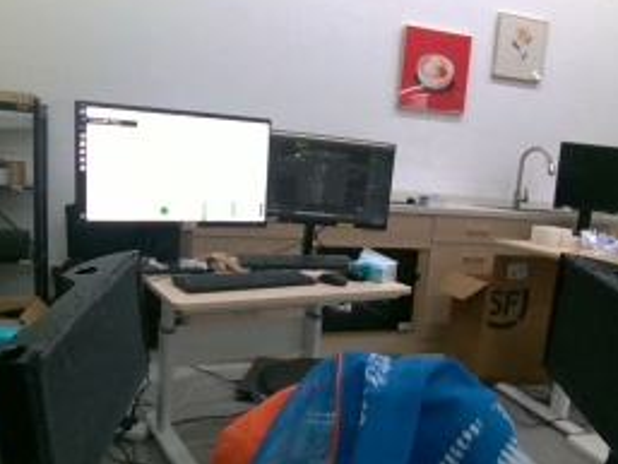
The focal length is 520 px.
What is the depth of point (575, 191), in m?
2.792
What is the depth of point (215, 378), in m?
2.399
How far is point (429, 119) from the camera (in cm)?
332.7
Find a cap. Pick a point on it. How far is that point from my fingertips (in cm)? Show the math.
Where the fingertips would meet: at (340, 291), depth ≈ 11.4 cm
Cap: at (388, 462), depth ≈ 21.0 cm
Forward = object depth − fingertip depth = 21.0 − 11.4 = 9.6 cm
Right of the fingertips ≈ 2.7 cm
Down from the fingertips ≈ 7.5 cm
Straight-line distance = √(forward² + right² + down²) = √(9.6² + 2.7² + 7.5²) = 12.5 cm
